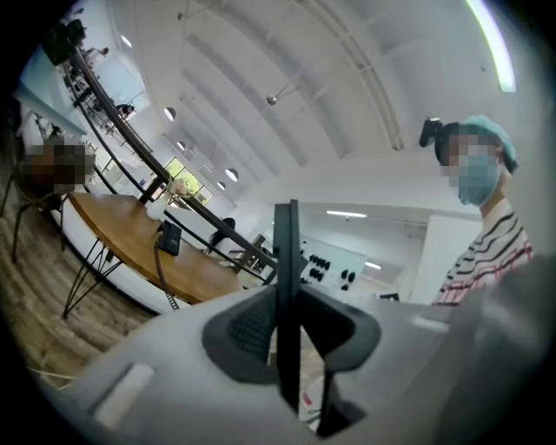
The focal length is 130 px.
How much farther from the camera is the spot at pixel <208, 141> than the spot at pixel <163, 202>?
Answer:
4.70 meters.
In three-dimensional space, how far apart are the handset @ <169, 239> and the spot at pixel <163, 202>?
Answer:
0.33 meters.
Work out how far the spot at pixel <298, 126> is from the camera's viewpoint.
Answer:
3.10 meters.
Need depth of the handset @ <169, 239> from the camera.
Answer:
0.62 meters.
